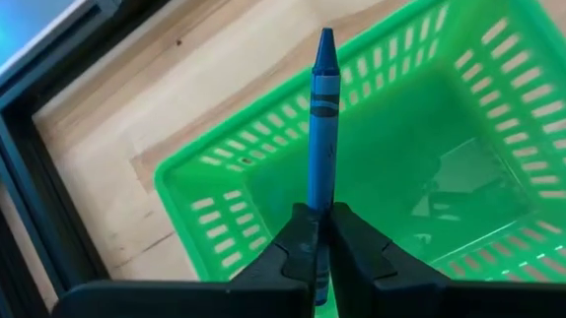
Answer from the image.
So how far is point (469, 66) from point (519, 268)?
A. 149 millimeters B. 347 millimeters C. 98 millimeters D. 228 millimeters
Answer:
C
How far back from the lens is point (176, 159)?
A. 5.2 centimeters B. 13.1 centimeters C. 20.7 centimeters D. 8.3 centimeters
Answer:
B
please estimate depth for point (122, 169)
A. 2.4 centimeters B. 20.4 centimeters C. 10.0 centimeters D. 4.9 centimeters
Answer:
B
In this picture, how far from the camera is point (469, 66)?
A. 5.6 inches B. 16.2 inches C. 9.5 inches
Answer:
A
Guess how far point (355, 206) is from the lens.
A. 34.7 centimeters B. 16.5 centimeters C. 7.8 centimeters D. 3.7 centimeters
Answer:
B
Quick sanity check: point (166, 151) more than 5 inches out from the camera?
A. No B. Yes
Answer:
B
